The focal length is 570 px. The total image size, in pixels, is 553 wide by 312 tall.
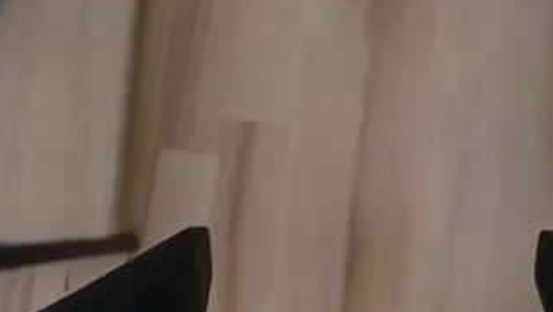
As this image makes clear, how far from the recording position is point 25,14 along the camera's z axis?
1.224 ft

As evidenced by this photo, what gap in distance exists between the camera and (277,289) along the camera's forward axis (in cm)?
38.0

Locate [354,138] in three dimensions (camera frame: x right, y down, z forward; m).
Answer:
(0.054, -0.012, 0.387)

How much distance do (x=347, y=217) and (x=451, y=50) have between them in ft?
0.448

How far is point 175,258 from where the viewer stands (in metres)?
0.089

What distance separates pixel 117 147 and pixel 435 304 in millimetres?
226

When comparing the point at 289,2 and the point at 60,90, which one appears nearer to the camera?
the point at 60,90

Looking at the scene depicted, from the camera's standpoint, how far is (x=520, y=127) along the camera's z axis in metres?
0.375

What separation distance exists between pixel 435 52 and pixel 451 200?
0.338ft

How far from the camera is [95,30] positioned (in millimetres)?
367

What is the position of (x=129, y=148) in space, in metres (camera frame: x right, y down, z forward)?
(-0.099, -0.005, 0.403)

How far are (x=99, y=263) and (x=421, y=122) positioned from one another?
0.778 ft

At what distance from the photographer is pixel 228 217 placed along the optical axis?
0.390 meters

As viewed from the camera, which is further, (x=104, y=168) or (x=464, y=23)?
(x=464, y=23)

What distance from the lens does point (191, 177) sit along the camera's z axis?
1.299ft

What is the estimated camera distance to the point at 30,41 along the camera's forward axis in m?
0.371

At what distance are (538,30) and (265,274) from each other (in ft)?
0.826

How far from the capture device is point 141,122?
40.4 centimetres

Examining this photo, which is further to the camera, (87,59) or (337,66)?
(337,66)

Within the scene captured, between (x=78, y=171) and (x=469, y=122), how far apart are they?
25.3cm

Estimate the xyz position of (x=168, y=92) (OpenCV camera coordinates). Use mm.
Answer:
(-74, -44, 405)
